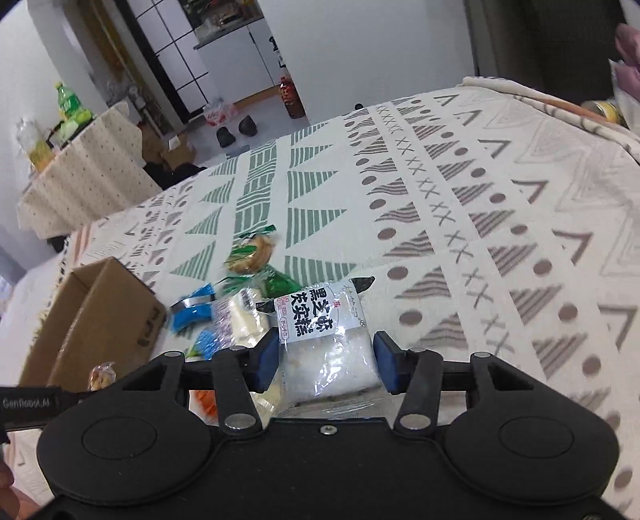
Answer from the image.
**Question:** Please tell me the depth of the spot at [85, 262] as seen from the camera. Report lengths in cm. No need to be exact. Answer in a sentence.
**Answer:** Seen from the camera, the spot at [85, 262] lies at a depth of 55 cm.

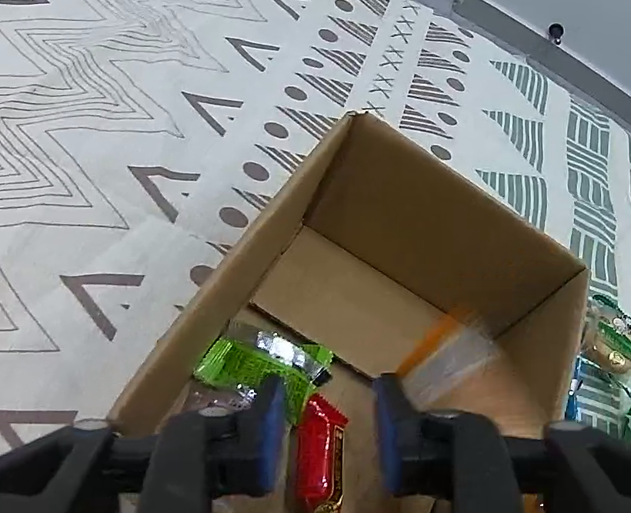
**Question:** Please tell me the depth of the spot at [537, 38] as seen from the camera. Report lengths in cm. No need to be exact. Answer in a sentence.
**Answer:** Seen from the camera, the spot at [537, 38] lies at a depth of 143 cm.

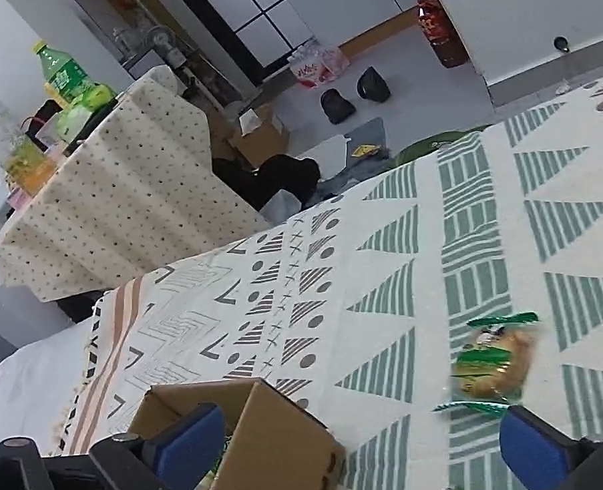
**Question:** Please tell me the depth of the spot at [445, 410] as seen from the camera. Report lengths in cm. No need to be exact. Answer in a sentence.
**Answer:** Seen from the camera, the spot at [445, 410] lies at a depth of 31 cm.

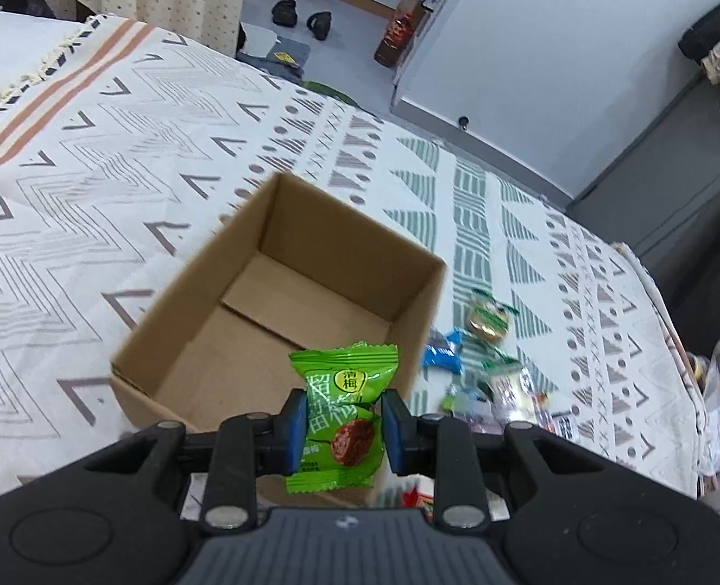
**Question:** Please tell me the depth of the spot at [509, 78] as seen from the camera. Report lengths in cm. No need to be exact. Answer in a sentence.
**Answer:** Seen from the camera, the spot at [509, 78] lies at a depth of 130 cm.

